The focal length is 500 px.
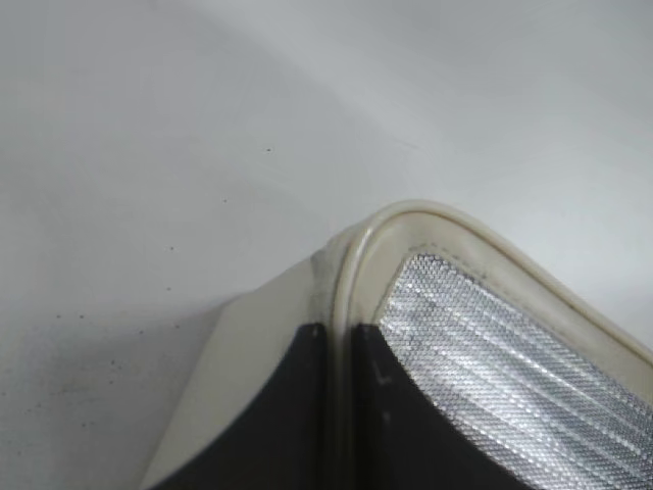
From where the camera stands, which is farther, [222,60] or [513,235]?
[513,235]

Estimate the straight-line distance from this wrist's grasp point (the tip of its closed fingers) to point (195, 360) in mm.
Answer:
135

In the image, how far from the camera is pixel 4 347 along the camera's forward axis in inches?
8.23

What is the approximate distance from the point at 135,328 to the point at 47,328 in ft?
0.12

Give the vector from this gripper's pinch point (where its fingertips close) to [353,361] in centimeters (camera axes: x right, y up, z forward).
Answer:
(0.3, 0.4, -1.6)

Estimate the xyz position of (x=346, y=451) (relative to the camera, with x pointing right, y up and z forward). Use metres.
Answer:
(0.004, -0.044, 0.099)

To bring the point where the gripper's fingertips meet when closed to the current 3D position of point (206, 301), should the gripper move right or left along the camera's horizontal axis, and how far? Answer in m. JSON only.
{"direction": "left", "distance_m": 0.061}

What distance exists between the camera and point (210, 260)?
25.1cm

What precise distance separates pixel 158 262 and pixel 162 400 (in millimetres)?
63

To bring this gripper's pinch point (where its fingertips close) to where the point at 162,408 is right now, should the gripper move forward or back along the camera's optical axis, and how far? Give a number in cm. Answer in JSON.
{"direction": "forward", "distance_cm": 10.5}

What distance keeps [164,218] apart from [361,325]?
159 millimetres

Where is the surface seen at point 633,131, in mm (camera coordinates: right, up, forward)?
(247, 78, 408)

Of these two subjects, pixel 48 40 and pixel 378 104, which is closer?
pixel 48 40

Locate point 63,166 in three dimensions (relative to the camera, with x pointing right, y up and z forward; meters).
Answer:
(-0.123, 0.029, 0.237)

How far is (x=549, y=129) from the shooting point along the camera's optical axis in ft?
1.22

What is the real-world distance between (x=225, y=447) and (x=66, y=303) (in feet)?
0.59

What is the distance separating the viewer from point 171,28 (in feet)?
0.91

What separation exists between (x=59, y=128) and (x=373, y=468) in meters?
0.23

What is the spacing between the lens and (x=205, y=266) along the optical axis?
0.25 meters

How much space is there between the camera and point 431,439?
73mm

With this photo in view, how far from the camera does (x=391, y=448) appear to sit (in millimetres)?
71

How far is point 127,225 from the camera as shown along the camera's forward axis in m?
0.24

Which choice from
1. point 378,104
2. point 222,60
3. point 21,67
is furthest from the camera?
point 378,104

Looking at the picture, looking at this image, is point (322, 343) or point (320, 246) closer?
point (322, 343)

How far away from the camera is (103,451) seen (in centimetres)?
21.2

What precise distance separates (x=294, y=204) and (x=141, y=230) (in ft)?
0.26

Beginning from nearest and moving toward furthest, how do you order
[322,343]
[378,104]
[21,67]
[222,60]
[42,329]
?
1. [322,343]
2. [42,329]
3. [21,67]
4. [222,60]
5. [378,104]
